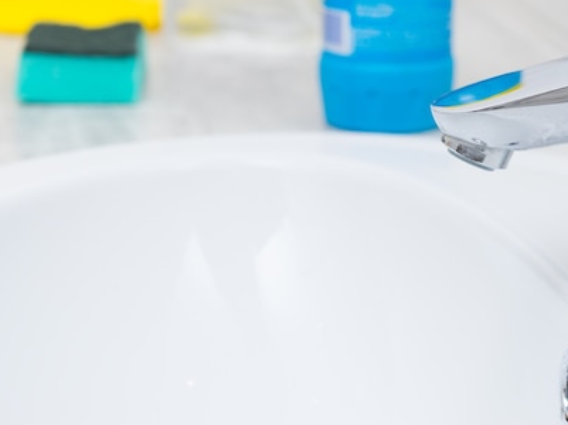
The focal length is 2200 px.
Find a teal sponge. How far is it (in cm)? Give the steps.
Location: (82, 64)
Endpoints: (20, 68), (142, 60)
Apparent size = √((142 − 20)² + (68 − 60)²) = 122 px
True size ≈ 7.6 cm
Distance = focal length × true size ÷ apparent size = 2200 × 7.6 ÷ 122 = 137.0 cm
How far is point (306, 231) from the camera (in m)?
1.181
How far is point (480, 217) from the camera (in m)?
1.099
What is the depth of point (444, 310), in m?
1.097
